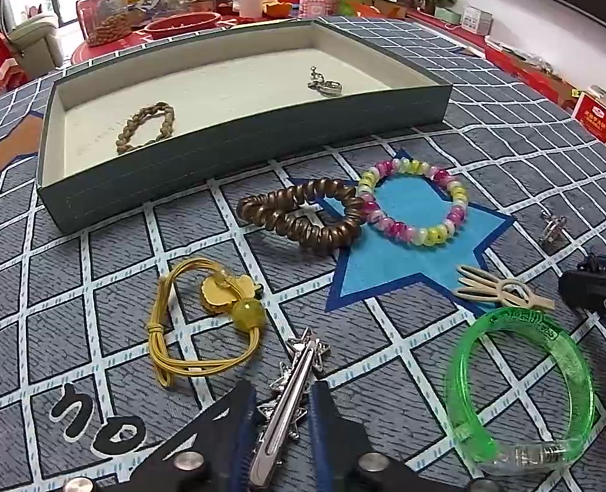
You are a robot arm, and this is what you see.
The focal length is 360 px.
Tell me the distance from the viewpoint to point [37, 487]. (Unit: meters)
0.086 m or so.
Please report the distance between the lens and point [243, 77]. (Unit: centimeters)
Roughly 30.6 cm from the viewpoint.
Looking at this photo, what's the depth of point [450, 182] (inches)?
Somewhere near 8.1 in.
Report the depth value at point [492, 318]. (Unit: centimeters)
I'd estimate 13.4 cm.
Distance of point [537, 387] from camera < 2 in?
Nope
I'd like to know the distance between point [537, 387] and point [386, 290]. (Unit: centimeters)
Estimated: 8.3 cm.
